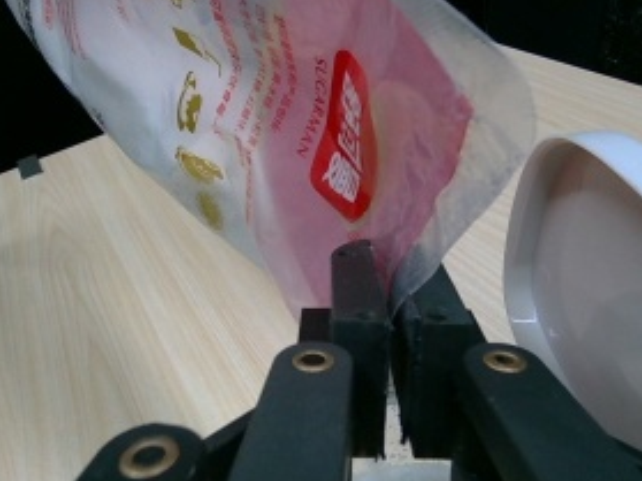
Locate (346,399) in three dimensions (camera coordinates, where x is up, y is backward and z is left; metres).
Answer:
(-0.020, -0.063, -0.003)

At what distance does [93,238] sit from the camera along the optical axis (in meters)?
0.424

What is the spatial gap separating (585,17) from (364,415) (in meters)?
1.632

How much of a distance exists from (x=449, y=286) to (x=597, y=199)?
5.7 cm

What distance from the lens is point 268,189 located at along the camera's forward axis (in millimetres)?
167

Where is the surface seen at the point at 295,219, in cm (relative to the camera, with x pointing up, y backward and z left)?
(0.7, -16.1, 0.8)

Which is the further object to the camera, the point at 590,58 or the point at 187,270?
the point at 590,58

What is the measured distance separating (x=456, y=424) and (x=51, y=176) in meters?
0.539

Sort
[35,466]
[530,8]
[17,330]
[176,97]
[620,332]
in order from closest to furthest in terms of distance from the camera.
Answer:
[620,332] → [176,97] → [35,466] → [17,330] → [530,8]

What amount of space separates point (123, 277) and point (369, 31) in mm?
330

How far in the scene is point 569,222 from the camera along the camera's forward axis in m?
0.134

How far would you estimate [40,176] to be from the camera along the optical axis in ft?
1.708

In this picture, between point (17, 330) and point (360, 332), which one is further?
point (17, 330)

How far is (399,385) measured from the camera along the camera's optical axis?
0.282 feet

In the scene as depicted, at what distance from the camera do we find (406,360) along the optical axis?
0.081 metres

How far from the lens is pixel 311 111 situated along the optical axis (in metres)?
0.135

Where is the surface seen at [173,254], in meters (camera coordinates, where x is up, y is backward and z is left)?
(-0.011, -0.390, 0.113)

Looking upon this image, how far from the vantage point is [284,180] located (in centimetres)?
16.2

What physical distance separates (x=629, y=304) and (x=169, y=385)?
0.256 m

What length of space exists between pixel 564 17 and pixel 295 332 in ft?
4.821

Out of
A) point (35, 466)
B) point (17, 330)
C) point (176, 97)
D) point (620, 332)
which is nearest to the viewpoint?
point (620, 332)

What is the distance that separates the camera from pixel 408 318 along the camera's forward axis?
82 millimetres
